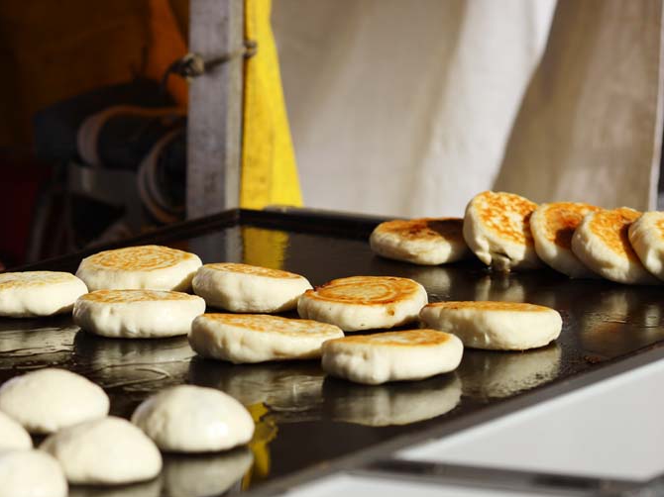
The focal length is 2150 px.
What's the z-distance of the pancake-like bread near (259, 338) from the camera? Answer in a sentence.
I'd estimate 1.49 meters.

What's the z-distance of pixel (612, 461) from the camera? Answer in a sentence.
I'd estimate 1.40 meters.

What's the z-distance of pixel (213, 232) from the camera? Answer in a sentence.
I'd estimate 1.98 meters.

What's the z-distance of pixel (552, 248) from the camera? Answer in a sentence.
I'd estimate 1.77 meters.

